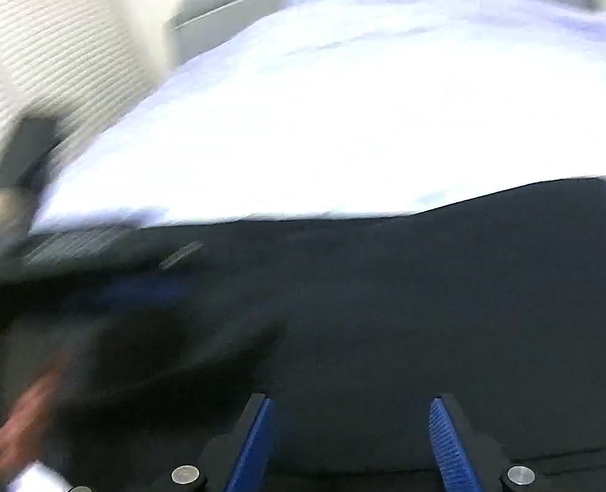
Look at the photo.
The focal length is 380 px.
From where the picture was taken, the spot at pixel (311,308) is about 241 mm away.
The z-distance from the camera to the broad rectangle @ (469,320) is 199 mm.
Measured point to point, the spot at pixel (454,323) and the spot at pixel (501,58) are 634 mm apart.
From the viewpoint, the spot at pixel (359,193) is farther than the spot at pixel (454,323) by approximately 141 mm.
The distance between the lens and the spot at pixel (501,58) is 586 mm.
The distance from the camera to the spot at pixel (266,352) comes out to 223 mm.
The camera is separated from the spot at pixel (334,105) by 538 mm.
